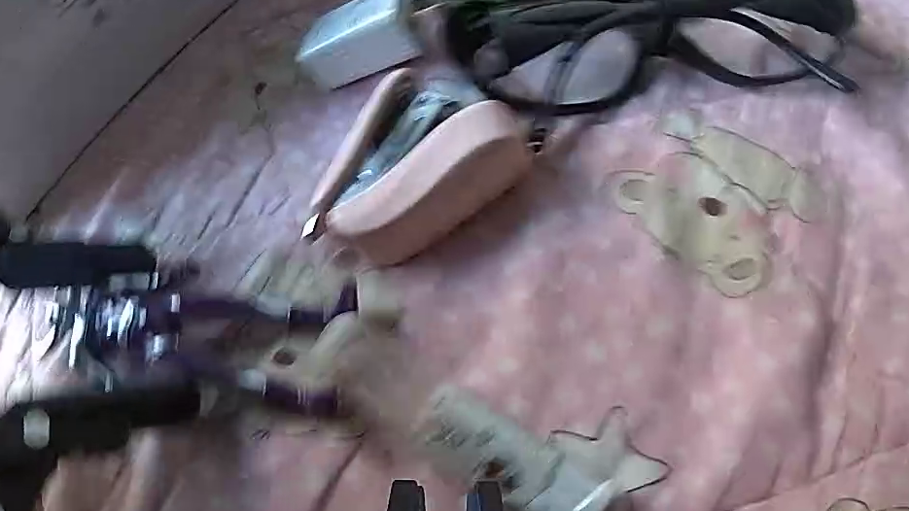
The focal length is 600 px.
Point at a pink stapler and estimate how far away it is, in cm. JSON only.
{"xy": [422, 156], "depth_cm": 15.5}
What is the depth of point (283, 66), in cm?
22.3
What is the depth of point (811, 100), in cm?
16.1
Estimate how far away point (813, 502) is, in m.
0.12
